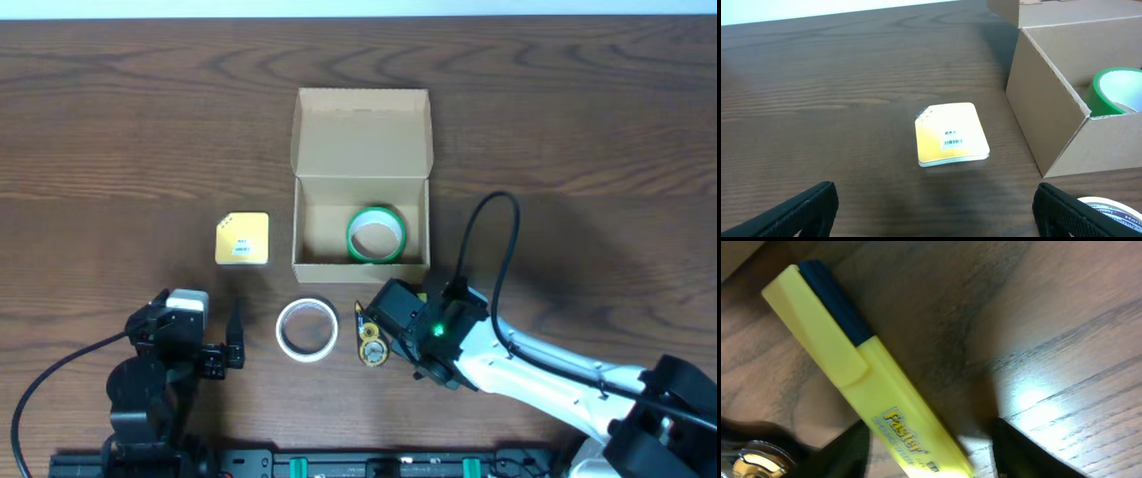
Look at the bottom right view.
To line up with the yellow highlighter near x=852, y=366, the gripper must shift left.
